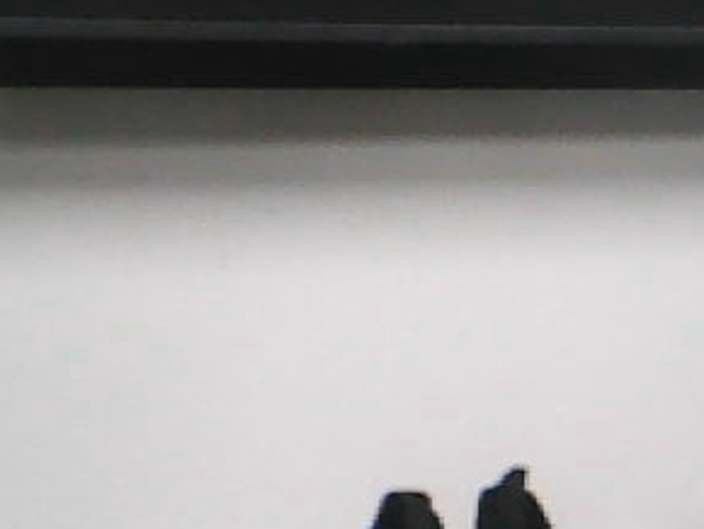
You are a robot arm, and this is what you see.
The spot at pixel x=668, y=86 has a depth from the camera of 45.6 centimetres.
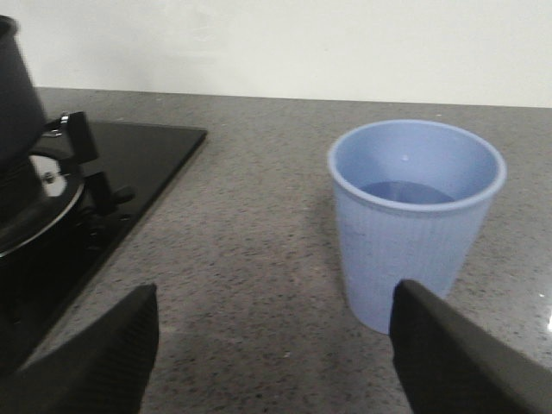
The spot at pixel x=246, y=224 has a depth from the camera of 34.7 centimetres.
